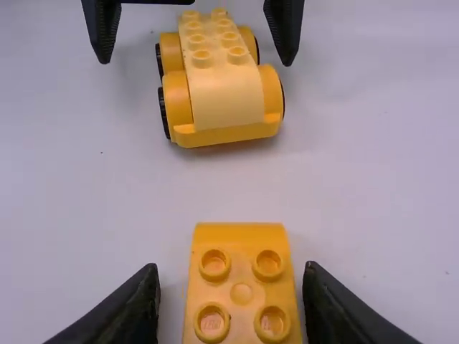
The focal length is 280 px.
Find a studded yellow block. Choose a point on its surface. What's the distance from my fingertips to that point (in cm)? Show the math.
Where the fingertips would meet: at (232, 278), depth ≈ 9.5 cm
Studded yellow block: at (241, 299), depth ≈ 8.1 cm
Forward = object depth − fingertip depth = 8.1 − 9.5 = -1.4 cm
Right of the fingertips ≈ 0.2 cm
Down from the fingertips ≈ 0.1 cm
Straight-line distance = √(forward² + right² + down²) = √((-1.4)² + 0.2² + 0.1²) = 1.4 cm
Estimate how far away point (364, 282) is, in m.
0.104
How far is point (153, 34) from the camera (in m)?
0.239
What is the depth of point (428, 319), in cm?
9.6
